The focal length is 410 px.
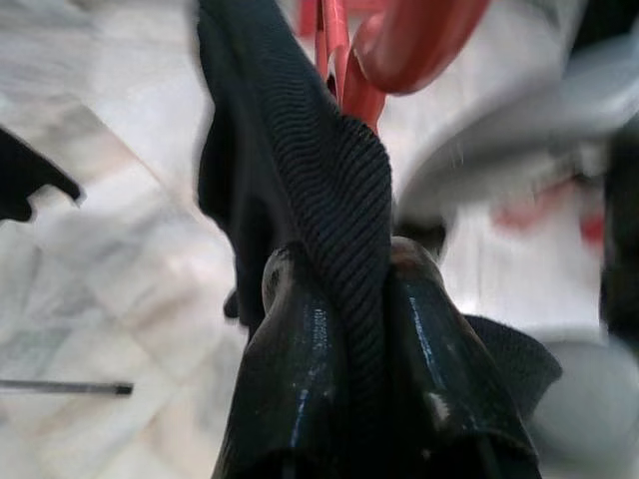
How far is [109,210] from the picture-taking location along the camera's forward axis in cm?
96.7

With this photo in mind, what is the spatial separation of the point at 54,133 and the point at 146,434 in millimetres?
790

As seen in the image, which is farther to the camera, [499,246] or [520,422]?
[499,246]

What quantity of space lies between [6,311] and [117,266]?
0.25 meters

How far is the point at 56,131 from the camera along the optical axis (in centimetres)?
103.9

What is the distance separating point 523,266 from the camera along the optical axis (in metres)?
0.90

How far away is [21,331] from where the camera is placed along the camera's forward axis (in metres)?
0.88

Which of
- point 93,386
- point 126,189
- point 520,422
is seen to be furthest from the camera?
point 126,189

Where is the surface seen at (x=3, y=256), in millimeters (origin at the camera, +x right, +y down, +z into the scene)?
(-739, 23, 931)

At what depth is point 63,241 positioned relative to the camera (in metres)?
0.94

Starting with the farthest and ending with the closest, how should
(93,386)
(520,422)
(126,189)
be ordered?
(126,189) > (93,386) > (520,422)

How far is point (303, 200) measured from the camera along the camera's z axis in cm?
7.7

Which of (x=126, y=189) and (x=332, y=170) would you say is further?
(x=126, y=189)

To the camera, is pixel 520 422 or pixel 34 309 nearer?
pixel 520 422

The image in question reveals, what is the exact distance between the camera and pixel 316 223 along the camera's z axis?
0.240ft

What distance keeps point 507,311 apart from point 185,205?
77.7cm

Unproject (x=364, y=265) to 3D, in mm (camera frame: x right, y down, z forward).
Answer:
(7, 3, 68)

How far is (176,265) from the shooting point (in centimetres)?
92.1

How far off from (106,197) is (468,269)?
0.88 m

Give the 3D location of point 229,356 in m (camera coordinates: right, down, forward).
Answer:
(-0.196, 0.235, 0.857)

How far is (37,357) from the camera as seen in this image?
865 mm

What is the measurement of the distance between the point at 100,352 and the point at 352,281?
95.8 centimetres

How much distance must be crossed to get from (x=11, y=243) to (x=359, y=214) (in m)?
1.14
